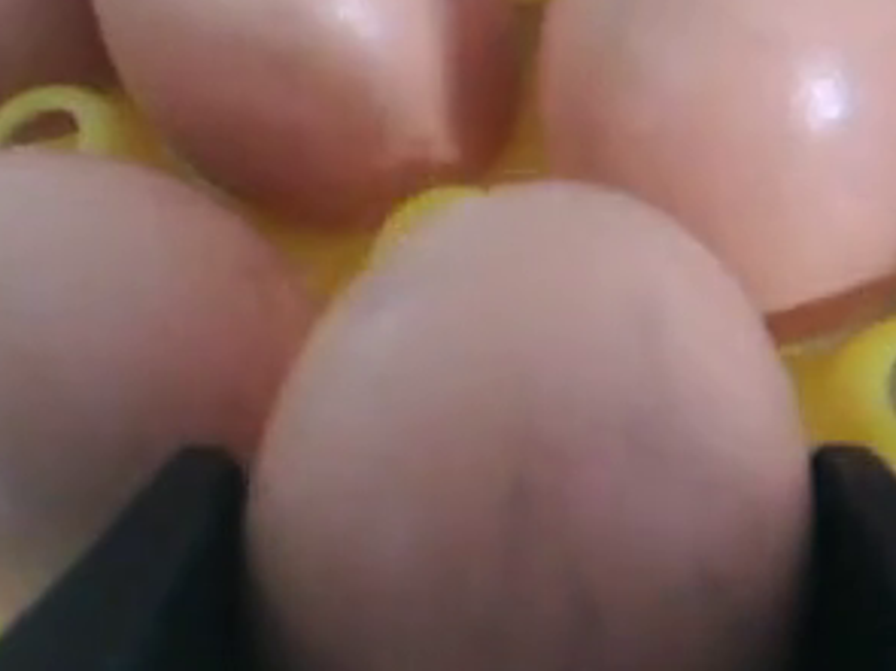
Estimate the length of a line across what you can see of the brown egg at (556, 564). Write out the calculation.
Actual span ≈ 3.8 cm
Endpoints: (250, 564), (803, 564)
Span in the image = 803 - 250 = 553 px
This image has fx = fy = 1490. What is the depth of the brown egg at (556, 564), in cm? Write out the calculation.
Distance = focal length · actual span / span in the image = 1490 · 3.8 / 553 = 10.2 cm
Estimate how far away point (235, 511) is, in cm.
10.6
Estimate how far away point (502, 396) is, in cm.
10.1
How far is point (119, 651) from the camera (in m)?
0.085
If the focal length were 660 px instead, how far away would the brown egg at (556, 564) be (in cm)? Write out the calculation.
Distance = focal length · actual span / span in the image = 660 · 3.8 / 553 = 4.5 cm
